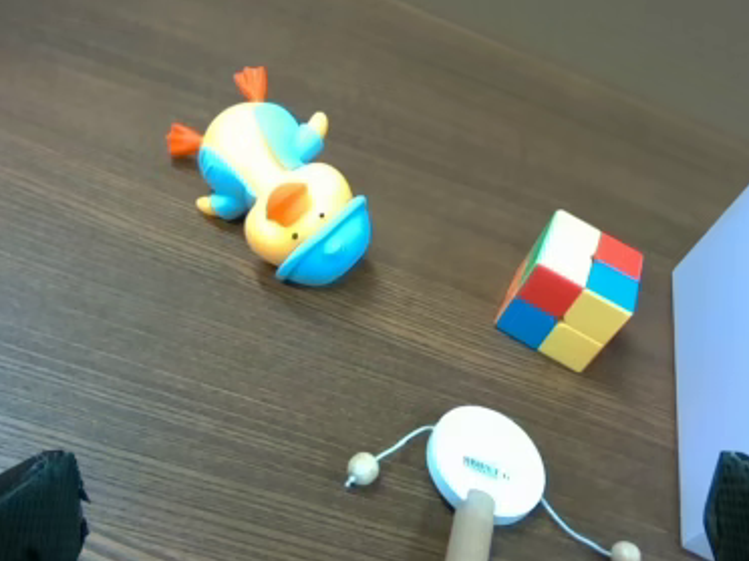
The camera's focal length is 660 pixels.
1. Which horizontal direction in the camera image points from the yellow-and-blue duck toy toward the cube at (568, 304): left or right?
right
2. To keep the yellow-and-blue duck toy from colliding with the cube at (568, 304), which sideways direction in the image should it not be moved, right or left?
right
